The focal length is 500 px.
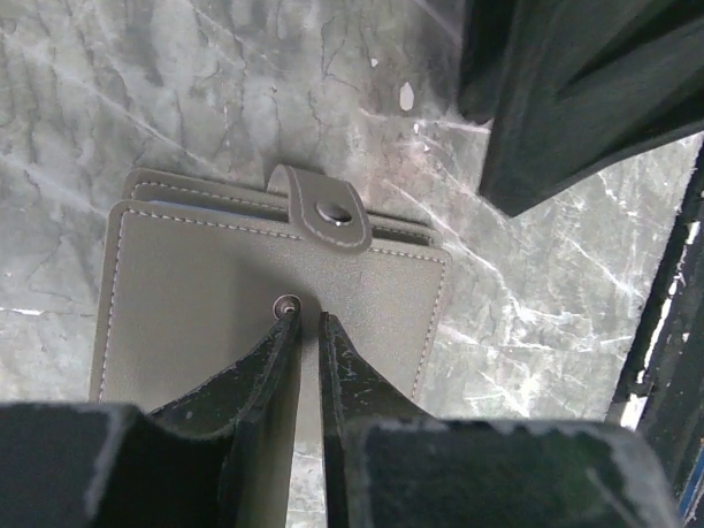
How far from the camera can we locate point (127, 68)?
0.134m

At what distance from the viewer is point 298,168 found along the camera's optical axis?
6.19 inches

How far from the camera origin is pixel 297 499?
19.1cm

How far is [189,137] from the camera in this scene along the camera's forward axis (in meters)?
0.144

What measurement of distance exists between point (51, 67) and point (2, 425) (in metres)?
0.129

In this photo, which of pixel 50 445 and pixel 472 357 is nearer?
pixel 50 445

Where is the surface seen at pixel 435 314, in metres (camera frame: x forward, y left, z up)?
(0.168, -0.028, -0.017)

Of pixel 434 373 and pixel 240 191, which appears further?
pixel 434 373

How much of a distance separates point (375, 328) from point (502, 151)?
70 millimetres

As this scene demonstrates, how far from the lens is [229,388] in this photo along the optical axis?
0.086 metres

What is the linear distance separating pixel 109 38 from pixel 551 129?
0.116m

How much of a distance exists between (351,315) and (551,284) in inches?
3.68

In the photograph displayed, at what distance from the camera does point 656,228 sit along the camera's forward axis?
0.213 metres

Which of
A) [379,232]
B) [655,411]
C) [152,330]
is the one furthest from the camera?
[655,411]

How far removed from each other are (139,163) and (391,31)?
87 millimetres

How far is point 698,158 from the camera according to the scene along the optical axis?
0.696ft

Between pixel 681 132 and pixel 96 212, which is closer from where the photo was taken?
pixel 681 132

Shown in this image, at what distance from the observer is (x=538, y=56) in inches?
3.92

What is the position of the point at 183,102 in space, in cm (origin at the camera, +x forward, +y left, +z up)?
(14.1, 4.9, 4.7)

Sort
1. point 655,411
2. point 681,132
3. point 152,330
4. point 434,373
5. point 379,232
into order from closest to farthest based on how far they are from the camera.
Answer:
point 681,132 < point 152,330 < point 379,232 < point 434,373 < point 655,411

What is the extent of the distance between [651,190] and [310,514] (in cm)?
19.0

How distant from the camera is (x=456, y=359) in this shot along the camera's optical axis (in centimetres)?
19.8

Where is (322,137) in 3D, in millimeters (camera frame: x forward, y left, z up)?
(157, 9, 40)
